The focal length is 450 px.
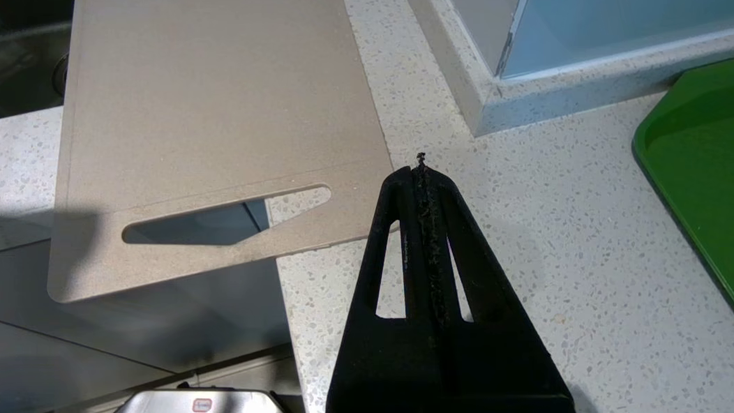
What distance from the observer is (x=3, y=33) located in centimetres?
69.9

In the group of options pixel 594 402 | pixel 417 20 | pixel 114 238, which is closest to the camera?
pixel 594 402

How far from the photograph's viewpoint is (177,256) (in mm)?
306

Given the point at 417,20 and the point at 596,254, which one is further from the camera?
the point at 417,20

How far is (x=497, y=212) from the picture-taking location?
0.31 m

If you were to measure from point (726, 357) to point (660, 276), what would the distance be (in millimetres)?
55

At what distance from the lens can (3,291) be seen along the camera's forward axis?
41.5 centimetres

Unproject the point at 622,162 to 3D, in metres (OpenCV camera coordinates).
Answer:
(0.189, -0.032, 0.327)

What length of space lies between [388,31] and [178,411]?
2.428 feet

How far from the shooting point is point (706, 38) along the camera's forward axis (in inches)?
13.22

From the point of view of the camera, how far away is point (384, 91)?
1.210ft

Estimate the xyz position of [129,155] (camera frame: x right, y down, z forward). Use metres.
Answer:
(-0.177, -0.038, 0.337)

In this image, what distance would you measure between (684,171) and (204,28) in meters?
0.40

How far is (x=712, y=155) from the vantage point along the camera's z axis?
0.33 metres

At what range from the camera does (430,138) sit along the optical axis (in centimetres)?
34.6

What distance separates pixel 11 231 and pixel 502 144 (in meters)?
0.38

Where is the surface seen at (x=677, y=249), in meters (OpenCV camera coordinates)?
(0.206, 0.028, 0.292)

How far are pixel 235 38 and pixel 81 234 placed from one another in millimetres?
200

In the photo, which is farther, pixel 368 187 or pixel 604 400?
pixel 368 187

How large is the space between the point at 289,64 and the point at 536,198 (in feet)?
0.74

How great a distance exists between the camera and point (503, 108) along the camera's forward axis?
1.068ft

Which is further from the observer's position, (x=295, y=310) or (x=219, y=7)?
(x=219, y=7)

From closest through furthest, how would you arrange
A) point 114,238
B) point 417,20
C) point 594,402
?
point 594,402, point 114,238, point 417,20
